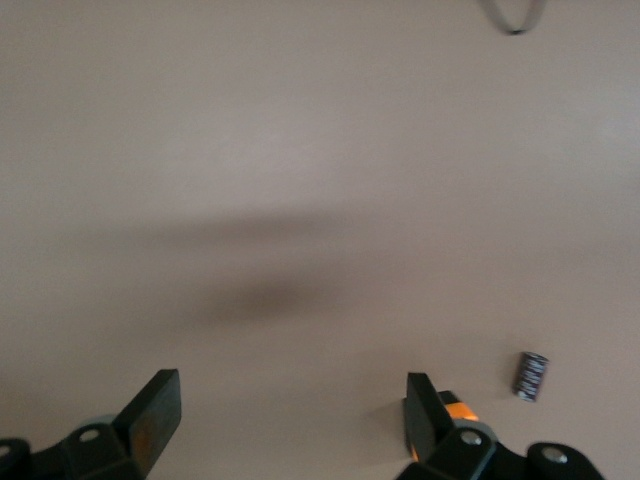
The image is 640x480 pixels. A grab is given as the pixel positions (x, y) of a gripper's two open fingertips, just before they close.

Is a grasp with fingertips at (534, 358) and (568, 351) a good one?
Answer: No

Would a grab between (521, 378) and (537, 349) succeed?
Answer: No

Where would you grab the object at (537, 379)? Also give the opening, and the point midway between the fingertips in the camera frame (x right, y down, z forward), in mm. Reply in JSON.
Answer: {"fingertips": [[508, 360], [550, 367]], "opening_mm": 69, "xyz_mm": [292, 172, 540]}

